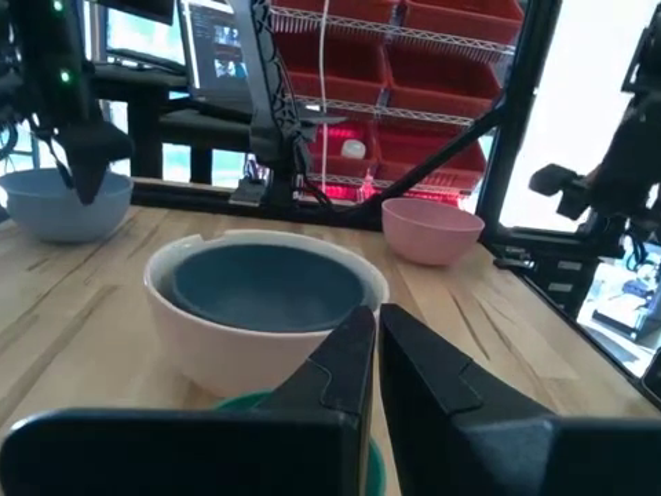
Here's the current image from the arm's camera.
Give the pixel coordinates of a white bowl. (258, 338)
Determine whether the spot at pixel (362, 215) is located at a distance greater than 200 cm from the camera. Reply YES or NO. NO
